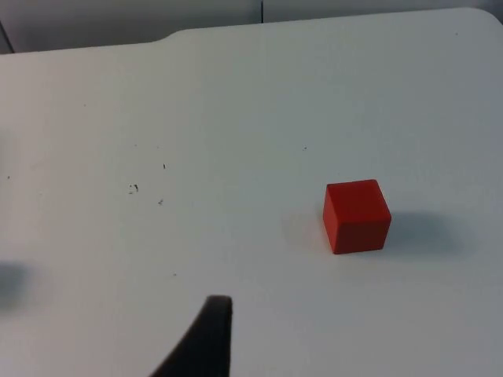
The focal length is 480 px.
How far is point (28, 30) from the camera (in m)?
0.76
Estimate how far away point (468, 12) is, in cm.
75.4
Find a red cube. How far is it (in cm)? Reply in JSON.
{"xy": [357, 216], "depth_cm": 42.8}
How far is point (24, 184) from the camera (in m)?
0.54
